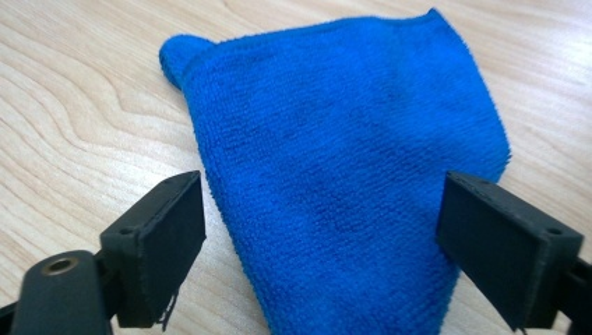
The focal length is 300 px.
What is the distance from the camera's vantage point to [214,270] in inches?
4.65

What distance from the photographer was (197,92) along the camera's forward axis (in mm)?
113

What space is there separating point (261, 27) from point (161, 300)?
0.182 metres

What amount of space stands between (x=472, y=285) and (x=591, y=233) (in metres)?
0.065

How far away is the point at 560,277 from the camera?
0.197ft

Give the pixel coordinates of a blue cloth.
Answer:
[342,152]

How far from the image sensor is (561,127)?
6.53 inches

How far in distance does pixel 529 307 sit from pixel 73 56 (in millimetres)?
235

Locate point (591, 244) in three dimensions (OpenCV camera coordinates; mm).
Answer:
(128, 33, 130)

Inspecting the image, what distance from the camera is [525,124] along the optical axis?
0.166 metres

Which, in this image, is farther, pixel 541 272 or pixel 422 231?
pixel 422 231

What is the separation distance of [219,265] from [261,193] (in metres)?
0.043

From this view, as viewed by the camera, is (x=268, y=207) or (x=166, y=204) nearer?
(x=166, y=204)

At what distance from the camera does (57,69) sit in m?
0.172

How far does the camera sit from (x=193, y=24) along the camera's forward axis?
0.656 ft

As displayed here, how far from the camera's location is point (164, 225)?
70 mm

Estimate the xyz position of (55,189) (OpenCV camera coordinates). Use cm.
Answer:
(-10.6, 0.9, 13.3)

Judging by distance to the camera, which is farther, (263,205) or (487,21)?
(487,21)
